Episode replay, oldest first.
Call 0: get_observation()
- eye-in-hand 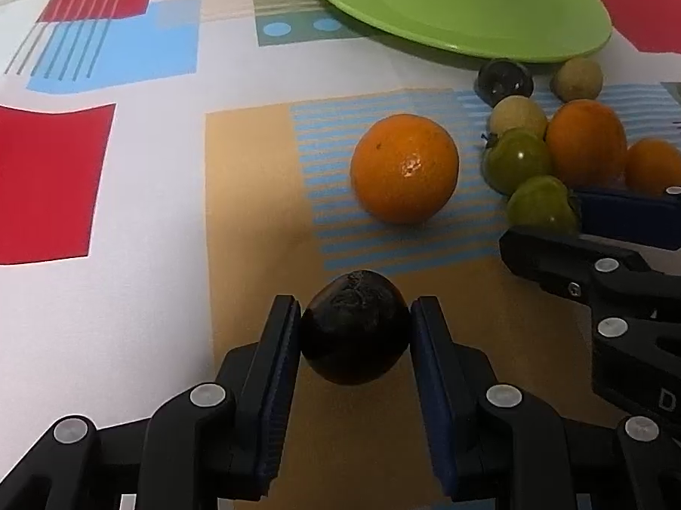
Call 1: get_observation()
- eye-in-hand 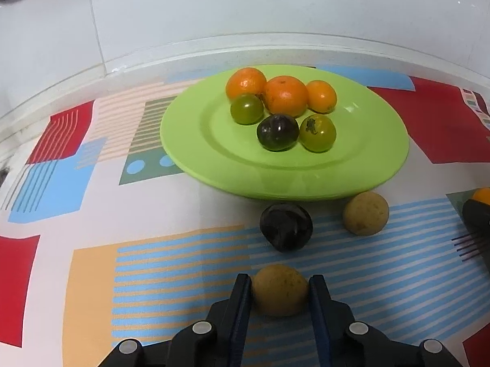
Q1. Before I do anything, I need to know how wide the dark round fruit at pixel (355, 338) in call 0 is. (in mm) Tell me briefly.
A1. Around 29mm, I'd say.

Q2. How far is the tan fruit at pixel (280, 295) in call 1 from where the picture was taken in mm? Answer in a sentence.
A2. Its depth is about 102mm.

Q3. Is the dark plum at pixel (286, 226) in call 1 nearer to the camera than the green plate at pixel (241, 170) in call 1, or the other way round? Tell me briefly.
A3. the dark plum

